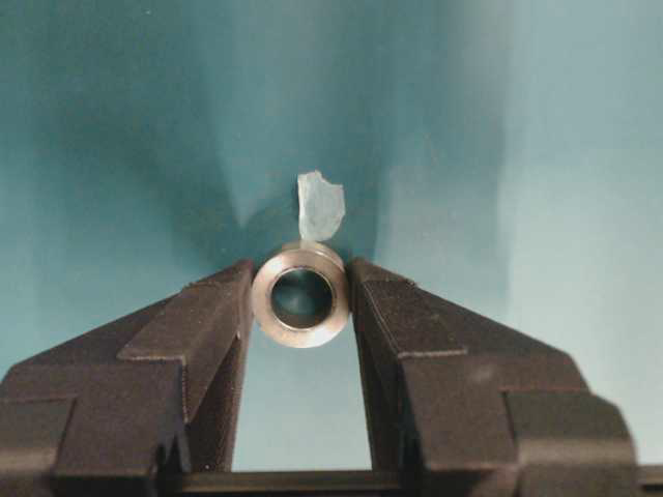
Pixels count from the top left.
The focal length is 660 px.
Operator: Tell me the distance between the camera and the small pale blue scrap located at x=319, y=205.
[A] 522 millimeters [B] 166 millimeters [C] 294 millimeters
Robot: [B] 166 millimeters
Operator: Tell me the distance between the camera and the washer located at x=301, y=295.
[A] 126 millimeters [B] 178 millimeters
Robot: [B] 178 millimeters
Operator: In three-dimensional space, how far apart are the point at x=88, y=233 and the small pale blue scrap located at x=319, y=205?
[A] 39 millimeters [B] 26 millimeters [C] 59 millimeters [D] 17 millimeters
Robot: [C] 59 millimeters
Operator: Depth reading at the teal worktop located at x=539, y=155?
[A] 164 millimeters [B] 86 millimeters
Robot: [A] 164 millimeters
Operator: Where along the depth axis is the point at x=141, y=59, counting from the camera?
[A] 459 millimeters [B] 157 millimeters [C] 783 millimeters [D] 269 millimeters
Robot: [B] 157 millimeters
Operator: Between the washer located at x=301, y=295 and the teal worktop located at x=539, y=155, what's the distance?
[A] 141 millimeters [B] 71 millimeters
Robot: [B] 71 millimeters
